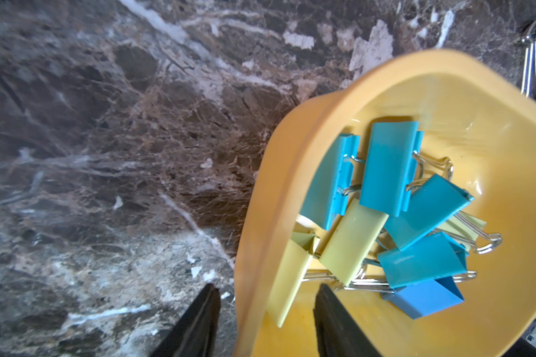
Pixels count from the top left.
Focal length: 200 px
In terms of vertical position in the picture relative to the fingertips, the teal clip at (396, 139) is further up.
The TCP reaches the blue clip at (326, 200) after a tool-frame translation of 1.3 inches right, 1.1 inches up and 1.3 inches forward.
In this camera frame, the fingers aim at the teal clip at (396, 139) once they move up.
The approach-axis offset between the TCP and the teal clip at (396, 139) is 1.8 inches.
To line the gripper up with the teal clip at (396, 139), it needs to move 2.8 inches right.
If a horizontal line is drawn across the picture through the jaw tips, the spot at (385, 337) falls below it.
